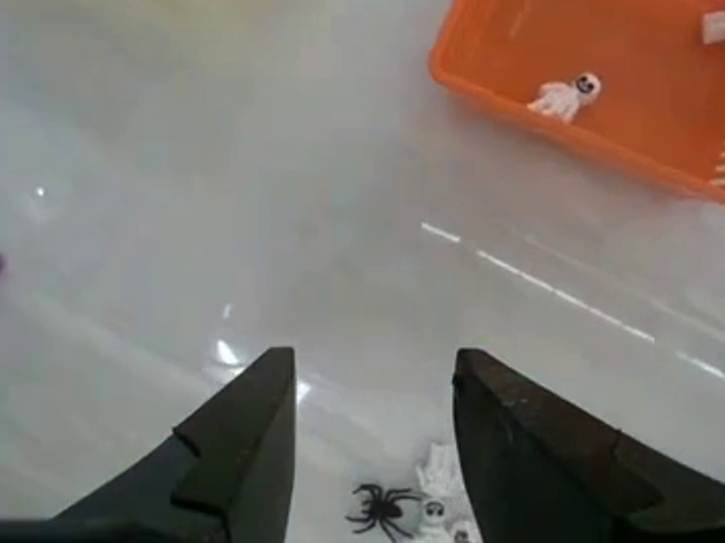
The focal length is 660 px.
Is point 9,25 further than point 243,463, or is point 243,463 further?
point 9,25

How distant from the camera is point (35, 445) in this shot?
306mm

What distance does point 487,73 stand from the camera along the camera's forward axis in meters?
0.312

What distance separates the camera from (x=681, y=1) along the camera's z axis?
0.313m

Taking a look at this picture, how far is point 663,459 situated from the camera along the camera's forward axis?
0.072 m

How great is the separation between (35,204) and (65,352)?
7.2 cm

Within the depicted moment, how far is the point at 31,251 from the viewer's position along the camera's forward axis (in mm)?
308

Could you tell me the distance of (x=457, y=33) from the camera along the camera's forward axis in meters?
0.269

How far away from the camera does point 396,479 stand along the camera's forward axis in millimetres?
312

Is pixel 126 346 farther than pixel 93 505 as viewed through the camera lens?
Yes

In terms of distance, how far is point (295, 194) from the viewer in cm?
31.2

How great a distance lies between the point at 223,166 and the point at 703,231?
0.754 ft

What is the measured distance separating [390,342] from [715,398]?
156 millimetres

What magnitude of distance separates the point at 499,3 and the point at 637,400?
0.650ft

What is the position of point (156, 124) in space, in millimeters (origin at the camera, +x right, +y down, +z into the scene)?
(-99, -71, 311)

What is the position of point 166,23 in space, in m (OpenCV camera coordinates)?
(-0.094, -0.119, 0.312)

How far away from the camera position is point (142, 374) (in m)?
0.308

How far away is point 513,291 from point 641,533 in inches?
10.29

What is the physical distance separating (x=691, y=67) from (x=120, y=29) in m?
0.271

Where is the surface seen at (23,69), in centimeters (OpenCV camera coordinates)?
(-16.4, -9.8, 30.9)
